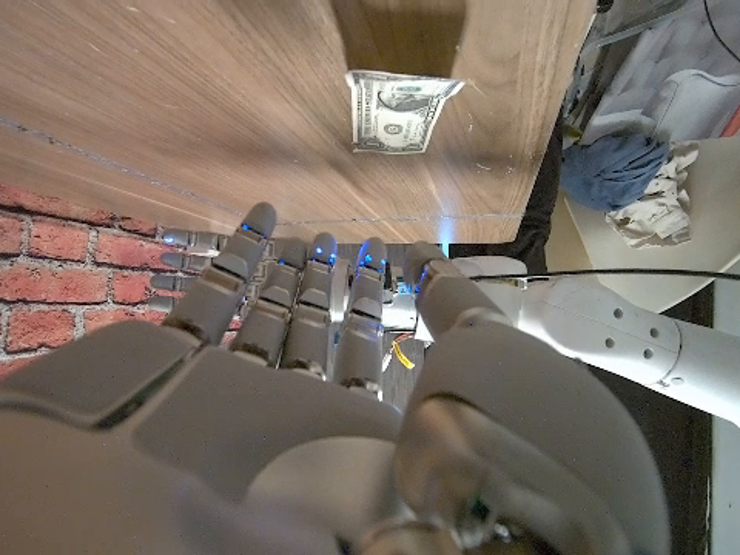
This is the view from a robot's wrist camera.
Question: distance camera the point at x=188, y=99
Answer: 25.8 cm

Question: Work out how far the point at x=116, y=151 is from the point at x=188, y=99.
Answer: 17.0 cm

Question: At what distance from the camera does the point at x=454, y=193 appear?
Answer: 44.8 cm

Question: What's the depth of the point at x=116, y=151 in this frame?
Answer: 35.9 cm

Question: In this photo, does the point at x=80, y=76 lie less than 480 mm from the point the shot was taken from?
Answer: Yes

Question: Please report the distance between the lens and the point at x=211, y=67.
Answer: 22.1 cm

